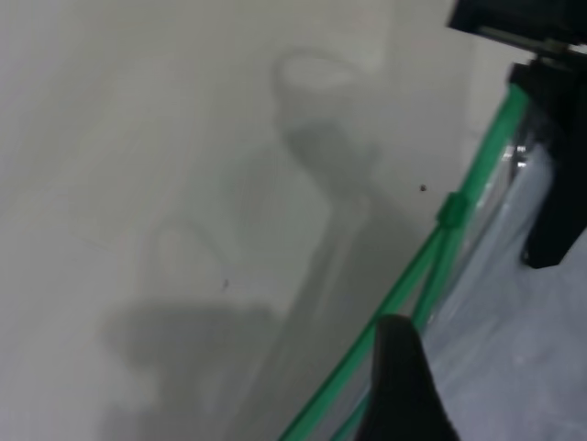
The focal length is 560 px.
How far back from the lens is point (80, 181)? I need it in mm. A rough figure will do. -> Approximately 324 mm
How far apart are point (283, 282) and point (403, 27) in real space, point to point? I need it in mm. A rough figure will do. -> Approximately 182 mm
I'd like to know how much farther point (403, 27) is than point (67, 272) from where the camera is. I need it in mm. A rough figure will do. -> Approximately 49 mm
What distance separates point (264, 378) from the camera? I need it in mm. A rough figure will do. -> Approximately 323 mm
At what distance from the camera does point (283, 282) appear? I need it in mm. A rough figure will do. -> Approximately 337 mm
